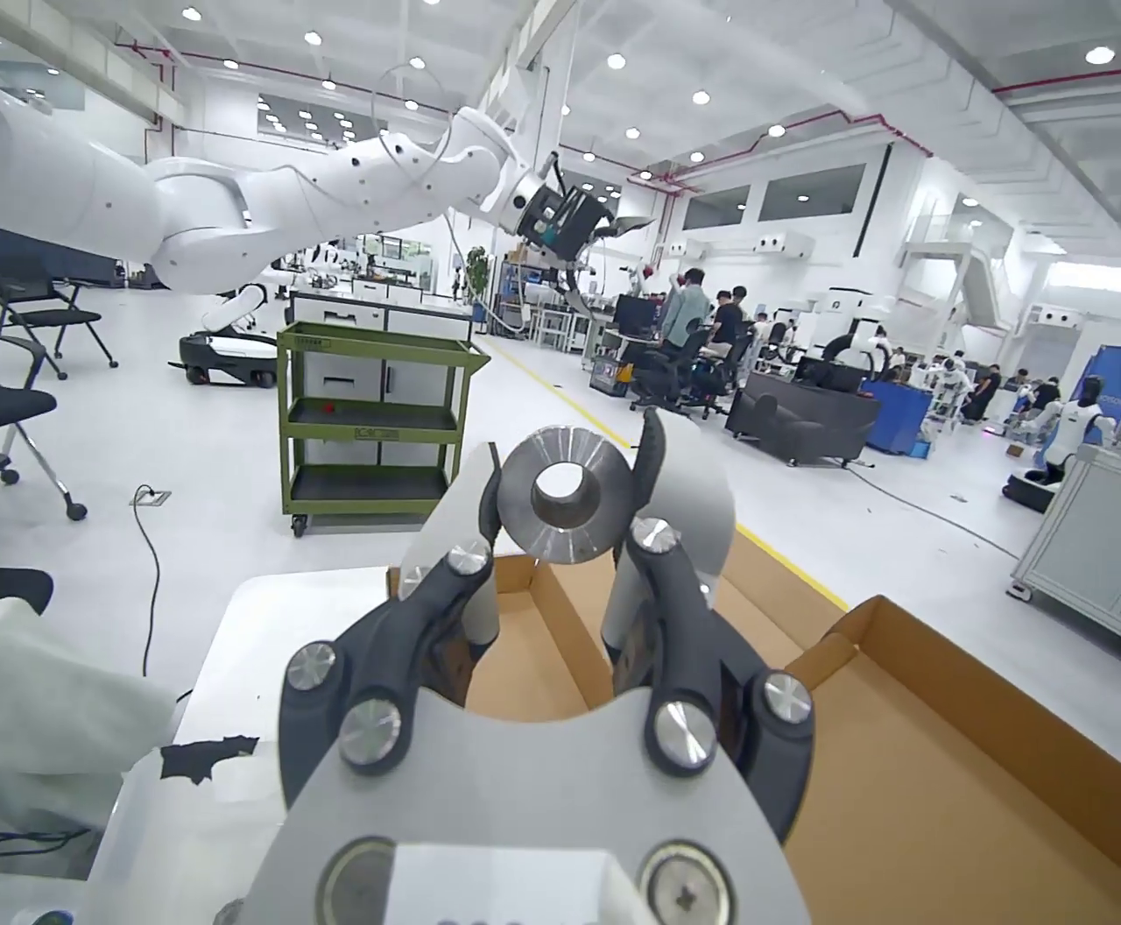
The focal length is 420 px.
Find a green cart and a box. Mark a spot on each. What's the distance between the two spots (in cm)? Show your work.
Green cart: pixel (371, 438), depth ~ 150.6 cm
Box: pixel (951, 801), depth ~ 24.8 cm
Gap across the image ~ 95.3 cm
Depth gap = 150.6 - 24.8 = 125.8 cm
Straight-line distance = sqrt(gap across the image**2 + depth gap**2) = sqrt(95.3**2 + 125.8**2) = 157.8 cm
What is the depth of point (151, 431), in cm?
202.5
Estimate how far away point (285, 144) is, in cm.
605.2
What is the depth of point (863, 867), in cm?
24.4
